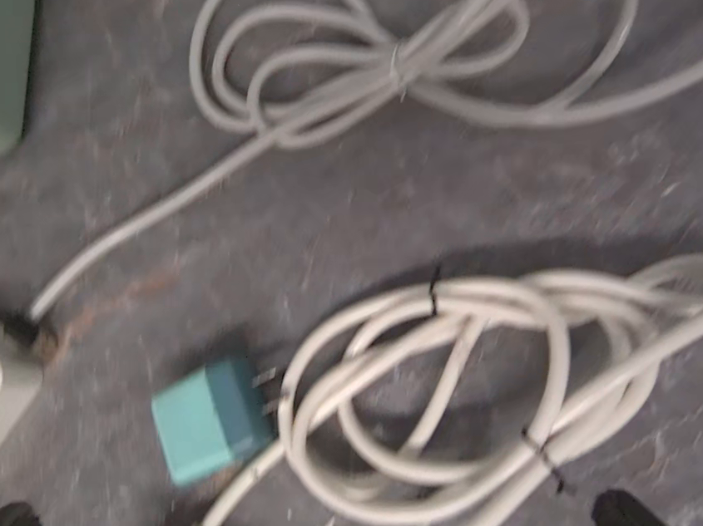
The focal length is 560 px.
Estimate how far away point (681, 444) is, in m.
0.243
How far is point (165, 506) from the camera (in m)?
0.278
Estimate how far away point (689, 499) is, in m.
0.238
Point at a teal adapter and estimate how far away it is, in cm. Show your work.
Position in the image: (212, 423)
Opposite edges: (158, 438), (264, 399)
Size in pixels = sqrt((264 - 158)**2 + (438 - 399)**2) = 113 px
Actual size ~ 5.2 cm
Distance from the camera = focal length * actual size / size in pixels = 560 * 5.2 / 113 = 25.8 cm
